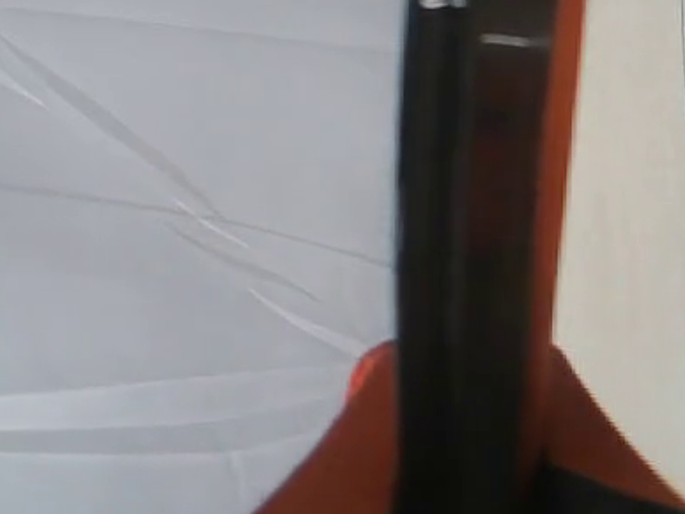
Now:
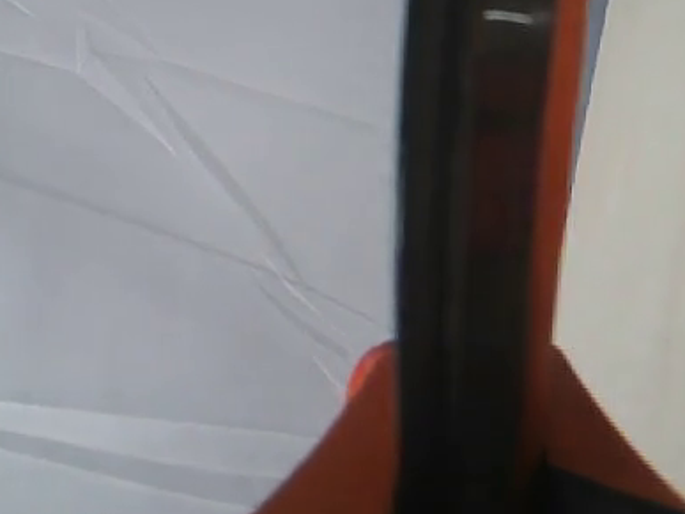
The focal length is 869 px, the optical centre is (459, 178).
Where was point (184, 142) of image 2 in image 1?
[55, 94]
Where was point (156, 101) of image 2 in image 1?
[11, 56]
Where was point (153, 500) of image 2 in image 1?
[114, 469]
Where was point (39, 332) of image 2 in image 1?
out of view
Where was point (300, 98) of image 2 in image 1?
[173, 20]
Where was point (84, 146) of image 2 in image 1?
out of view
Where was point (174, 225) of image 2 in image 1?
[66, 186]
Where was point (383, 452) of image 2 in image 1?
on the gripper
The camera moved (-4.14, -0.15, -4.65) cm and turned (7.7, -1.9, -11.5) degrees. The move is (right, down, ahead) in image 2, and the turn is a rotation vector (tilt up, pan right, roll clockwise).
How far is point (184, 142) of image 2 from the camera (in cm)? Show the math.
In image 1: (55, 94)
Lens distortion: small
Without the rotation = (55, 94) rotated by (-7.7, 1.9, 11.5) degrees = (106, 137)
Parallax in x = 106 − 184 = -78 px
Pixels from centre = 106 − 459 = -353 px
Depth = (focal length × move right − pixels from centre × move ahead) ÷ parallax = (869 × (-4.14) − (-353) × (-4.65)) ÷ (-78) = (-3597.66 − 1641.45) ÷ (-78) = -5239.11 ÷ (-78) = 67.2 cm
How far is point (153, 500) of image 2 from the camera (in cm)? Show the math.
In image 1: (114, 469)
Lens distortion: small
Without the rotation = (114, 469) rotated by (-7.7, 1.9, 11.5) degrees = (66, 523)
Parallax in x = 66 − 153 = -87 px
Pixels from centre = 66 − 459 = -393 px
Depth = (focal length × move right − pixels from centre × move ahead) ÷ parallax = (869 × (-4.14) − (-393) × (-4.65)) ÷ (-87) = (-3597.66 − 1827.45) ÷ (-87) = -5425.11 ÷ (-87) = 62.4 cm
